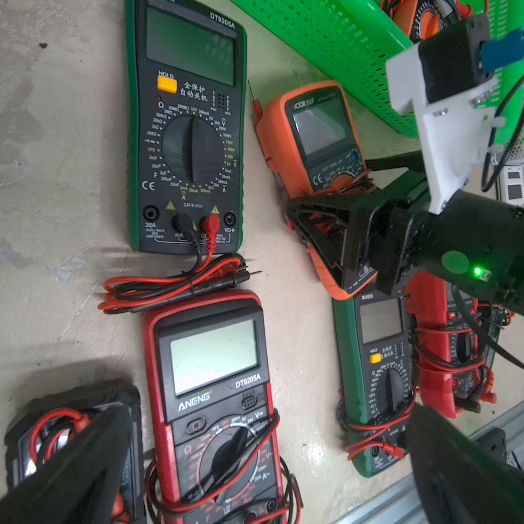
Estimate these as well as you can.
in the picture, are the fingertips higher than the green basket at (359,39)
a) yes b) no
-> b
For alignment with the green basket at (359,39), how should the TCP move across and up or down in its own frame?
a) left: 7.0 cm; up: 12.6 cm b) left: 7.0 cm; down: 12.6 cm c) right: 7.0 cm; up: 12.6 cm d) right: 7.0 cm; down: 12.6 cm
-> c
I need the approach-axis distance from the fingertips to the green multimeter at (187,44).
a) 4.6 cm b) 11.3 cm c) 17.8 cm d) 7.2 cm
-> c
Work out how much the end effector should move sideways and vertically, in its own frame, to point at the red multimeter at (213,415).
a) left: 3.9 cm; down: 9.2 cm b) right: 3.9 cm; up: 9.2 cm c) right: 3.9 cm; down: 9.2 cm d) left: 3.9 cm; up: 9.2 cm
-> a
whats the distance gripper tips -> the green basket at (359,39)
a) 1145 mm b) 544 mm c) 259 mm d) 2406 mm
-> c
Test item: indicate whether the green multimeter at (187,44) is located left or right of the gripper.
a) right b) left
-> b
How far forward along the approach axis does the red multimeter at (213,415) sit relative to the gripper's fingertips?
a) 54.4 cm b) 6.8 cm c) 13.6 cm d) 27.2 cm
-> b
